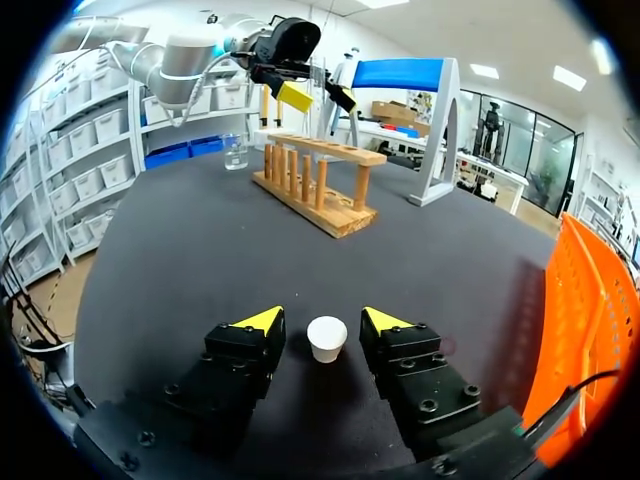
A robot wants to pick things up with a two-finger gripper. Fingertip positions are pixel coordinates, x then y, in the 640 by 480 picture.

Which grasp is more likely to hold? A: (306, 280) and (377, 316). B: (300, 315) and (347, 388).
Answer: B

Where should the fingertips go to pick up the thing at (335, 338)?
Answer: [[290, 343], [361, 350]]

